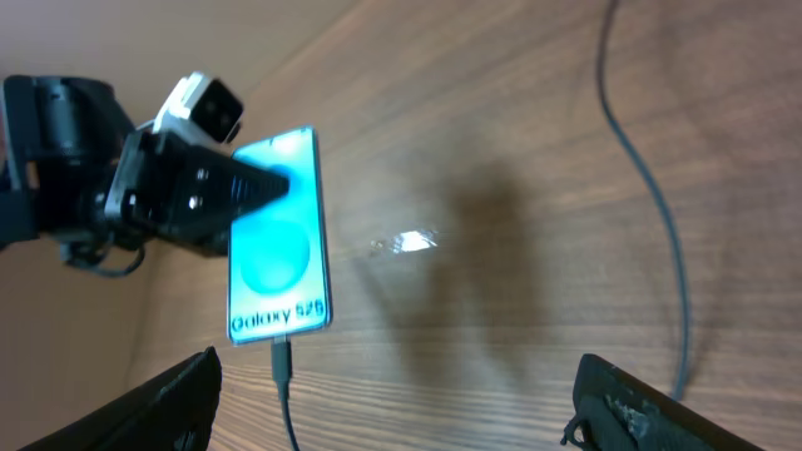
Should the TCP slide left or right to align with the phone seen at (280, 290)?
left
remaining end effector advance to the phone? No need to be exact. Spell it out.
one hundred thirty-nine millimetres
